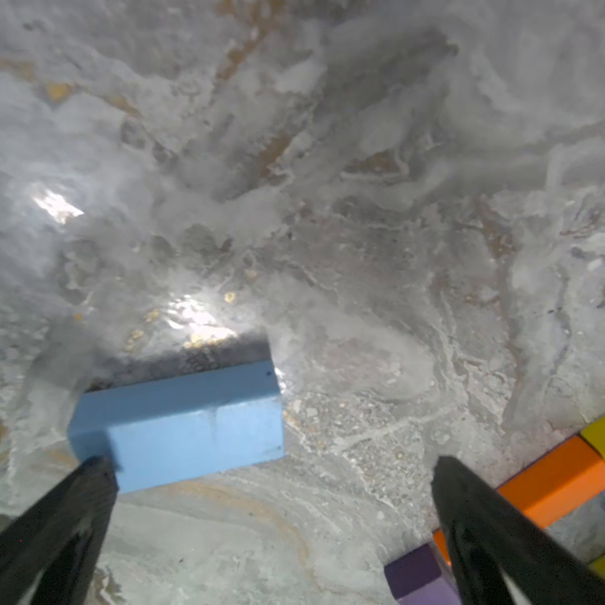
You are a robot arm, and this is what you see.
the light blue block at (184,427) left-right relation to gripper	left
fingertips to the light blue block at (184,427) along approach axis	0.4in
